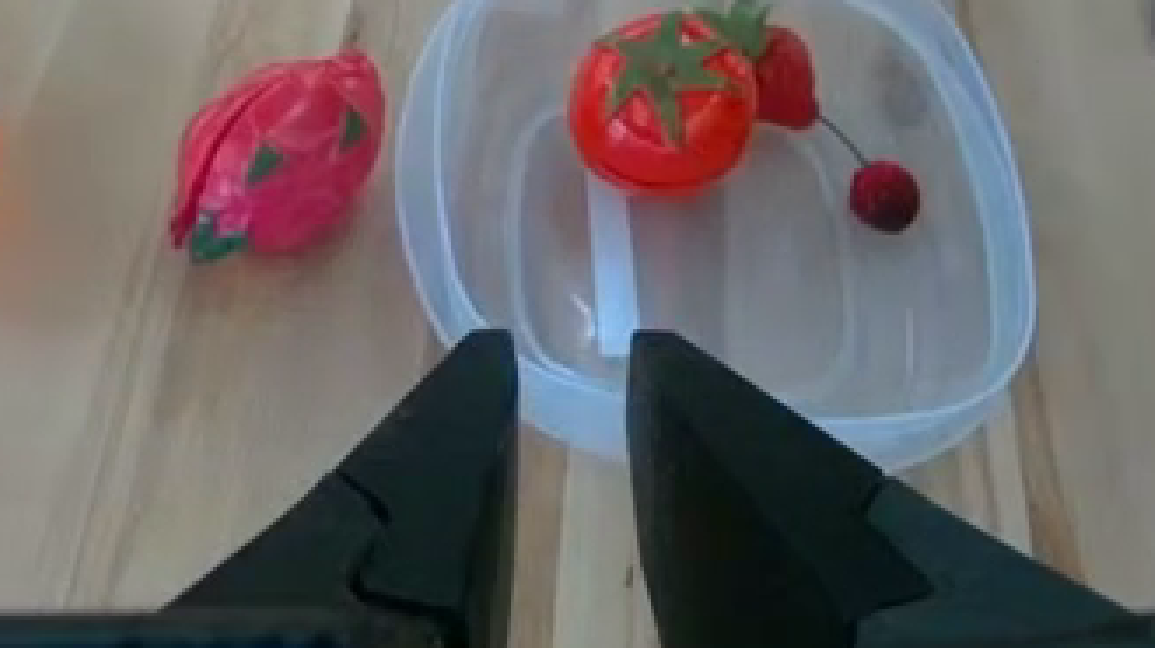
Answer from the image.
Hey, can you tell me if the tomato at (663, 110) is narrower than 0.032 meters? True or false? -> false
Which way must the pink-red dragon fruit at (281, 141) move to reach the tomato at (663, 110), left or right? -> right
Moving the pink-red dragon fruit at (281, 141) horizontally to reach the strawberry at (778, 54): right or left? -> right
Given a 0.09 meters finger opening, is the pink-red dragon fruit at (281, 141) narrow enough? True or false? -> true
